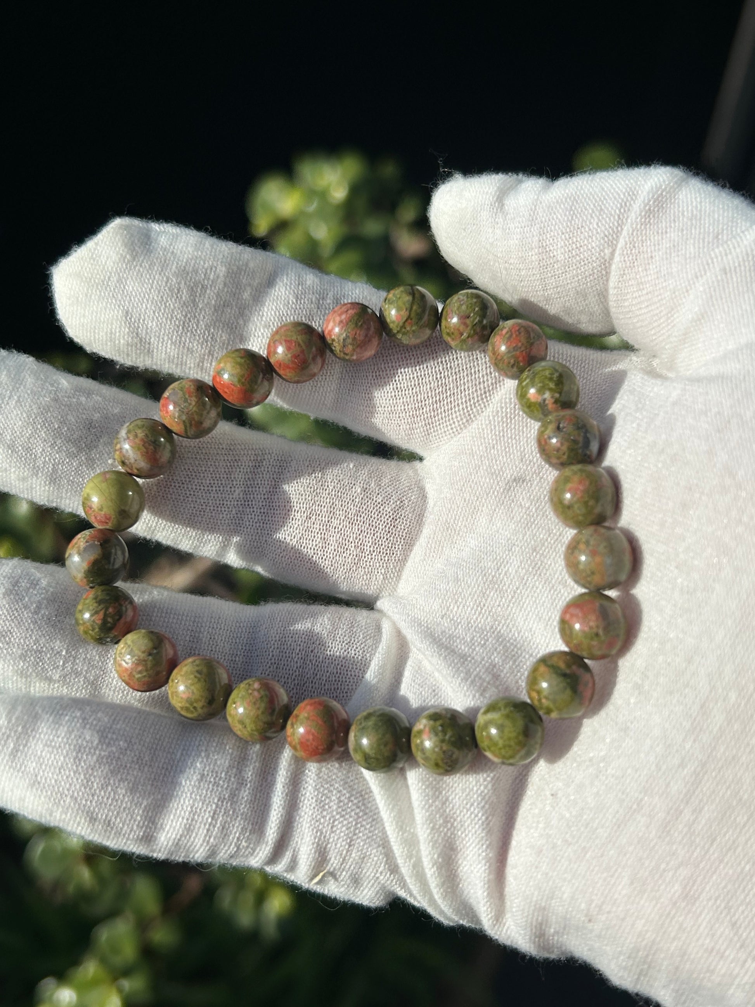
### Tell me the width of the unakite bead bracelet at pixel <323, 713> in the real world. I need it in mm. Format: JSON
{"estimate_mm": 68}

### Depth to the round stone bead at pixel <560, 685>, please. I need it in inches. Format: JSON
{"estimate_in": 7}

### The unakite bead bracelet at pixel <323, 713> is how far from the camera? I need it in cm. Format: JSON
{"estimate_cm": 17}

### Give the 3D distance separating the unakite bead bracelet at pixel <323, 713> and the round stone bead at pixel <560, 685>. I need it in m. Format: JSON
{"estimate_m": 0.03}

